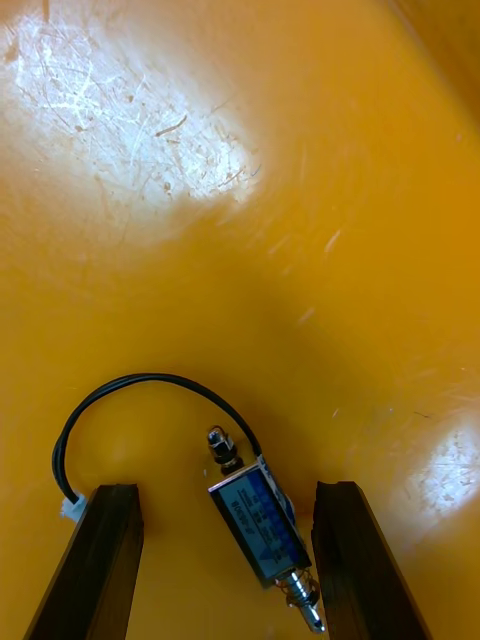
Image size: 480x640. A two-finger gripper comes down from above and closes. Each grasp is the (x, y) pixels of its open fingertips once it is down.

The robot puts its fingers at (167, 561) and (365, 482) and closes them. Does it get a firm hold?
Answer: Yes

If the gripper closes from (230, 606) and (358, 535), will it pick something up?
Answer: Yes

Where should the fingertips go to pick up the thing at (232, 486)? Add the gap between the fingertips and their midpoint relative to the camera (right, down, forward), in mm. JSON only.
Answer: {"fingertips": [[207, 555], [334, 489]], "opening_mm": 38, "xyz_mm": [11, 57, 104]}

